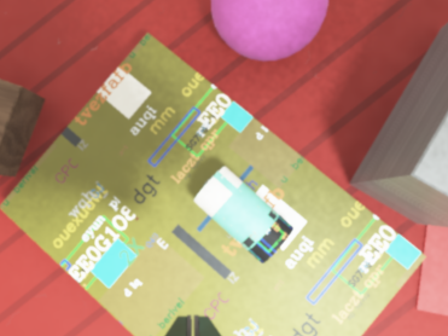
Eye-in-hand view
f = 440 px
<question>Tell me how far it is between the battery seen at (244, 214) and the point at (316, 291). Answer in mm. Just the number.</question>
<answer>64</answer>
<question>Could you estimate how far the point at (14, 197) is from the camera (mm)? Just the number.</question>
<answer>259</answer>
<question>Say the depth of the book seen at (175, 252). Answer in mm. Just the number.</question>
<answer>254</answer>
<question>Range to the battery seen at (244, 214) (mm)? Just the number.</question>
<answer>228</answer>
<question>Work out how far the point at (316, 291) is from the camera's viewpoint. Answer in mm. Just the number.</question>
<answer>250</answer>
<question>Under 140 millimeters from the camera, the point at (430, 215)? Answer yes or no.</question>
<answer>No.</answer>
